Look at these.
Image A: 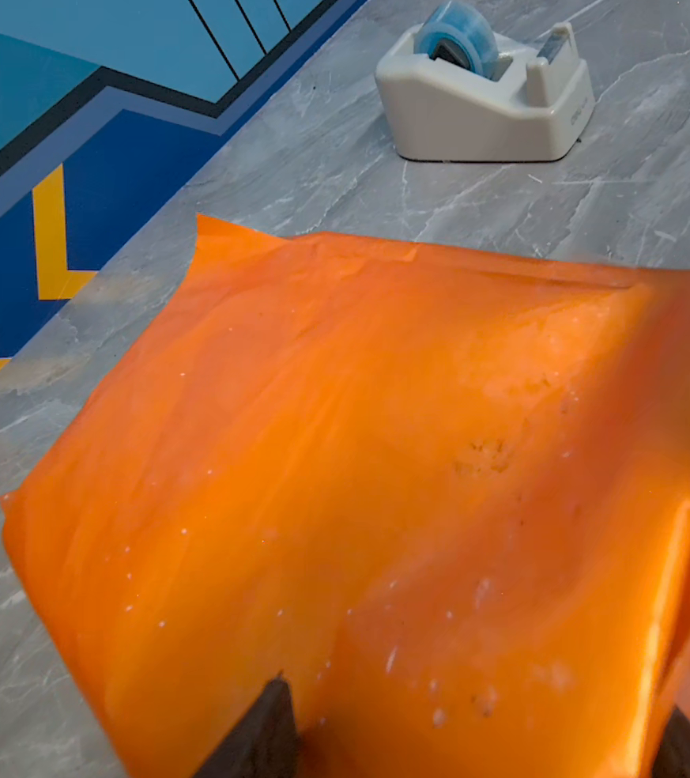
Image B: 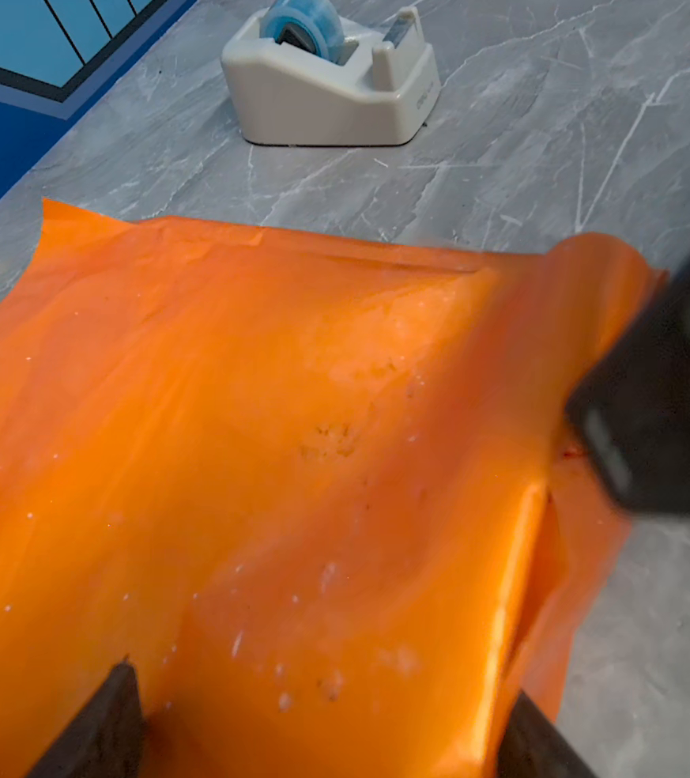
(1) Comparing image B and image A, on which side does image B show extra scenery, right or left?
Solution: right
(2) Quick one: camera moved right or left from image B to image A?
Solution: left
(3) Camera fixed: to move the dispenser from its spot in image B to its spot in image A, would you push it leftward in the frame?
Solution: no
